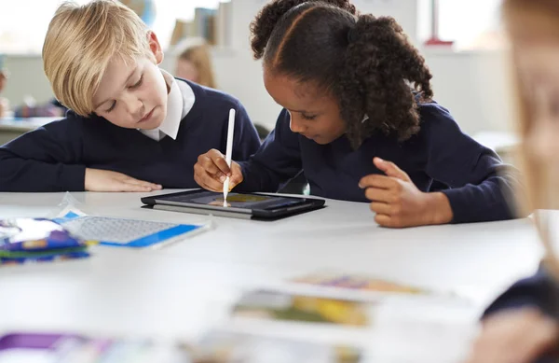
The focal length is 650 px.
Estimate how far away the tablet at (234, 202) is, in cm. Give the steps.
Edge pixels: (141, 198), (316, 209)
True span ≈ 32.5 cm
Span in pixels = √((316 - 141)² + (209 - 198)²) = 175 px
Distance = focal length × true span / span in pixels = 650 × 32.5 / 175 = 120.7 cm
